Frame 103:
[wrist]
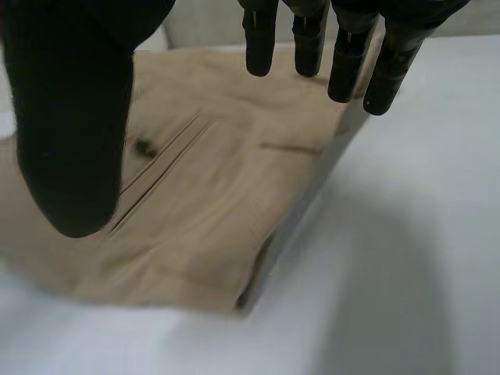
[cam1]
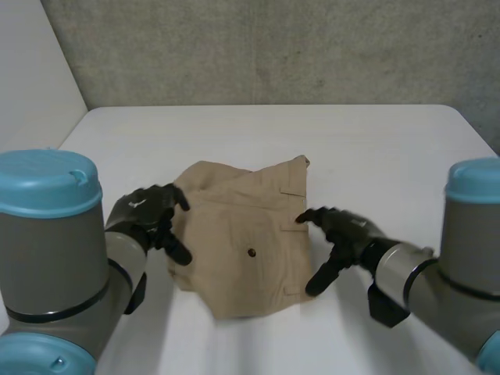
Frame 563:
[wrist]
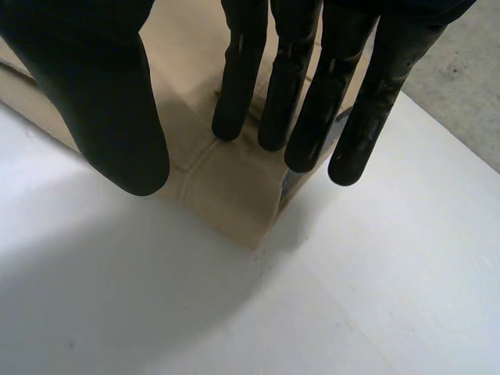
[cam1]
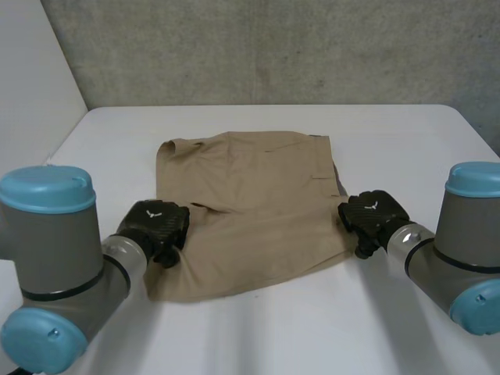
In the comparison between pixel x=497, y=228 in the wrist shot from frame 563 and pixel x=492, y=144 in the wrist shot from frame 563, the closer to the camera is pixel x=497, y=228 in the wrist shot from frame 563.
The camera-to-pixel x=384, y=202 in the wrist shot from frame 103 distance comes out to 31.5 cm.
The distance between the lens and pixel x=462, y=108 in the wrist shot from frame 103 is 39.2 cm.
